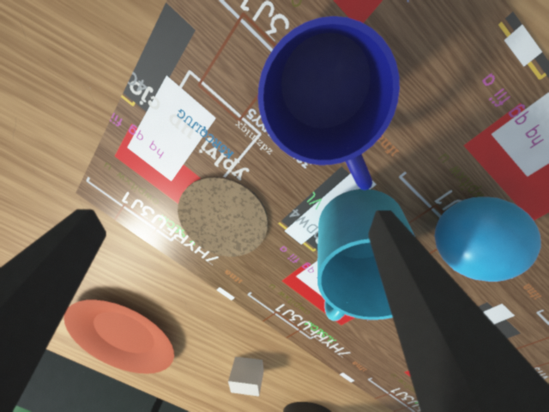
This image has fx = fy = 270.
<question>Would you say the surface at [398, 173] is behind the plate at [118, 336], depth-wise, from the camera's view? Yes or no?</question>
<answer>No</answer>
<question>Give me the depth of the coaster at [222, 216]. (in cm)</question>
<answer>28.3 centimetres</answer>
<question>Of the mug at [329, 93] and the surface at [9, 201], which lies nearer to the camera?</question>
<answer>The mug at [329, 93]</answer>
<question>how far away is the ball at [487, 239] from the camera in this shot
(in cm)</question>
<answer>19.1 centimetres</answer>
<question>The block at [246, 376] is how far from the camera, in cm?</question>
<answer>39.0 centimetres</answer>
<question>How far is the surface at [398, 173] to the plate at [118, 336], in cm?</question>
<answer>46.8 centimetres</answer>
